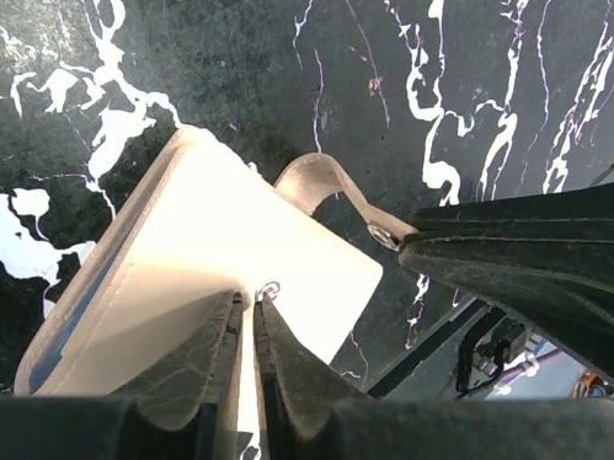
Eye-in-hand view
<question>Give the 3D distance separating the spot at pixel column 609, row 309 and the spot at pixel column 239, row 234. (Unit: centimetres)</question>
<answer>~8 centimetres.</answer>
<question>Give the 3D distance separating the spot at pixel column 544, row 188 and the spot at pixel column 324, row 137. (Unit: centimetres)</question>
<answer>~19 centimetres.</answer>
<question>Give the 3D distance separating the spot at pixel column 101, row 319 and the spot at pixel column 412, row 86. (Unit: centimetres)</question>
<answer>~13 centimetres.</answer>
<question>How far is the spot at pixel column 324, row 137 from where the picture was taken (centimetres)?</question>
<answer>~17 centimetres.</answer>
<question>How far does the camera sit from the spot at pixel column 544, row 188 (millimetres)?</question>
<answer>~312 millimetres.</answer>
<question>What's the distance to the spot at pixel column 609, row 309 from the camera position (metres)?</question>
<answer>~0.12 metres.</answer>
